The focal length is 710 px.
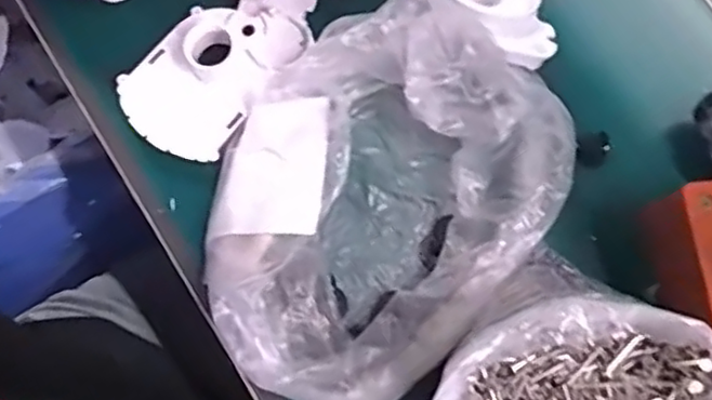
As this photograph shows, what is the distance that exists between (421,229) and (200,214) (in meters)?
0.12

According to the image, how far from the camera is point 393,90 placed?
15.62 inches

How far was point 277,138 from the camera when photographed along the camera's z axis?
37.3cm

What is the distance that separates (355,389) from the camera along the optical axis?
334mm

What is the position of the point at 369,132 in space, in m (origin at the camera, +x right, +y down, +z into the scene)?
(0.008, -0.038, 0.396)

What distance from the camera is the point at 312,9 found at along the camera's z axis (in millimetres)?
397

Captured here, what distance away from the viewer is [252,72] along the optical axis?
1.278 feet

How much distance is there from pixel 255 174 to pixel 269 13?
0.10 meters

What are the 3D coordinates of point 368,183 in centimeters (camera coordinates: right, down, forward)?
(0.7, -0.9, 38.9)

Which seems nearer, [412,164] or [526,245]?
[526,245]

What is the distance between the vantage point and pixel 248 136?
1.243ft

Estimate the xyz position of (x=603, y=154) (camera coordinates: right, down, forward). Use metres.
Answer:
(0.137, -0.026, 0.394)

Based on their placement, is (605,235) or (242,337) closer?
(242,337)

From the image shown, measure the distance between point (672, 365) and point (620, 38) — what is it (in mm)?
218

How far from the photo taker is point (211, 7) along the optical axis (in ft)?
1.31

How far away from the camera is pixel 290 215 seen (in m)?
0.35

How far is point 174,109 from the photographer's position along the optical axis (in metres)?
0.39

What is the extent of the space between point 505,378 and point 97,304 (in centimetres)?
34.4

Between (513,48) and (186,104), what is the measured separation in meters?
0.18

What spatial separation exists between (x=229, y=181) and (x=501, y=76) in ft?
0.49
